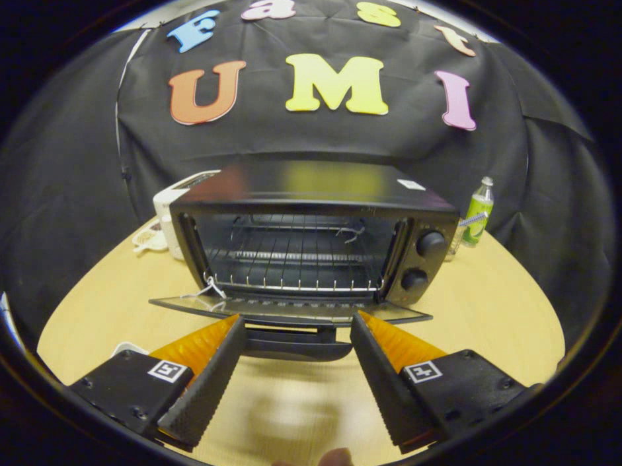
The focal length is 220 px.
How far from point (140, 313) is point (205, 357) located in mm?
274

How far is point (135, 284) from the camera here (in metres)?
0.30

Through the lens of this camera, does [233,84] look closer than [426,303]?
No

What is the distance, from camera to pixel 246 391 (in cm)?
15.3

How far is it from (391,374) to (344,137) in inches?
26.30

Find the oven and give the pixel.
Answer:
[309,239]

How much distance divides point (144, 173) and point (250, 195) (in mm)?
753

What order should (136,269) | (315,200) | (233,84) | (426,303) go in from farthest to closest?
(233,84) → (136,269) → (426,303) → (315,200)

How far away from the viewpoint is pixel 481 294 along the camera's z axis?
0.27 meters

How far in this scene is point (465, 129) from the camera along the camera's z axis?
1.761 feet

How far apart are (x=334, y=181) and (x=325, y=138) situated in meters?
0.43

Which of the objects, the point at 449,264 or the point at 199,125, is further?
the point at 199,125

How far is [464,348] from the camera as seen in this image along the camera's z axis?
18.2 centimetres

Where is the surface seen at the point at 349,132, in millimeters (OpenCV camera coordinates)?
(122, -354, 590)

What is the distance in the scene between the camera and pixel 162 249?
1.351 feet

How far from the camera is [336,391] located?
157 mm

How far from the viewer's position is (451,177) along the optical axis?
2.054 ft

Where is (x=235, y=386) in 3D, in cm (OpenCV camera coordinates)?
(-7.6, 18.0, 15.7)
